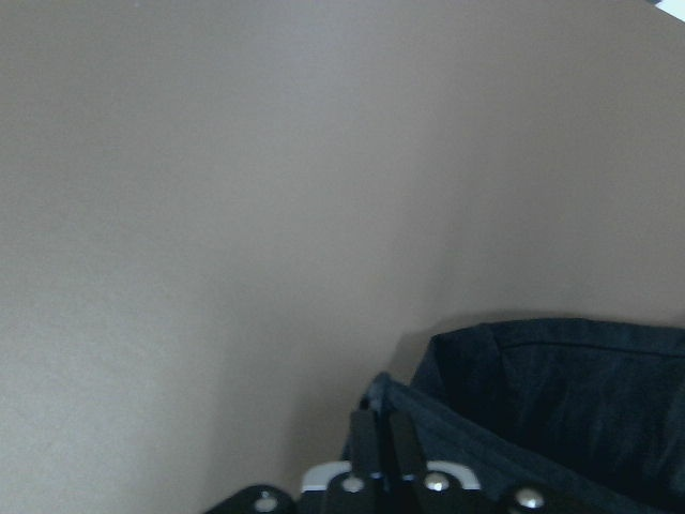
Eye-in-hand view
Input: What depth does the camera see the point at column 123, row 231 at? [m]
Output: 0.225
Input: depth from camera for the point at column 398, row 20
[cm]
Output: 28.5
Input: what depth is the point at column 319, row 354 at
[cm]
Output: 22.6
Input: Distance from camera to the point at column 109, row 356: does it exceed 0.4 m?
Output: No
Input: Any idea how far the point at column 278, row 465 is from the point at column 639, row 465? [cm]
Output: 17.4
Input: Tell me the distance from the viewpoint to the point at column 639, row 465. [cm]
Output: 24.1
